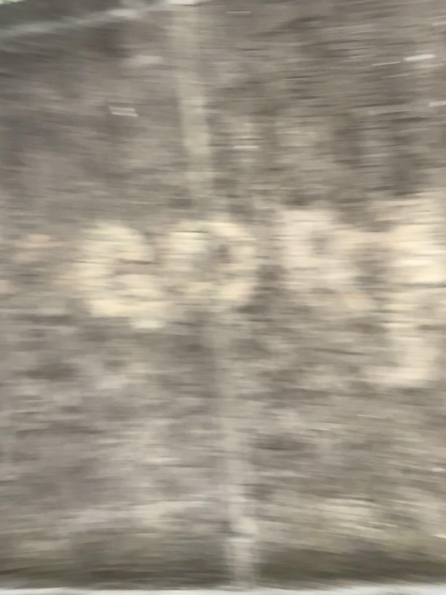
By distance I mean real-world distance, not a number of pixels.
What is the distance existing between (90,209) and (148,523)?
1287mm

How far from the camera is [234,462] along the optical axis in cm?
199

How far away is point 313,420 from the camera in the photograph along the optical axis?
1.97 meters

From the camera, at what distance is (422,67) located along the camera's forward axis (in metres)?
1.95

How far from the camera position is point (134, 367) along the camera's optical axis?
79.1 inches

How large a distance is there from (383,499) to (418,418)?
0.35 metres

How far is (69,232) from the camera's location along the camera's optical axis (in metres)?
2.02

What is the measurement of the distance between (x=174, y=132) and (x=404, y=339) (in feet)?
4.01

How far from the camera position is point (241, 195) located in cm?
198

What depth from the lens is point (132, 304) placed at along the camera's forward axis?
2.00 metres

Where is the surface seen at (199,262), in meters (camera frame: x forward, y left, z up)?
(1.98, 0.10, 0.13)

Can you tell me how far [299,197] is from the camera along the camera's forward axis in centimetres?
197

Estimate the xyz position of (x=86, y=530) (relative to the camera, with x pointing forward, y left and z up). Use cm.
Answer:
(203, 56, -95)

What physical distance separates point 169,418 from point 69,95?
136 cm

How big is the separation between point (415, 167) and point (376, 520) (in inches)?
55.0

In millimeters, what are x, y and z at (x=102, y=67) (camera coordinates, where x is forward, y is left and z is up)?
(1991, 486, 911)

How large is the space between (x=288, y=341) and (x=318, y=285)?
25 centimetres

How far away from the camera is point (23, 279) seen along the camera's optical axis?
2.04 meters
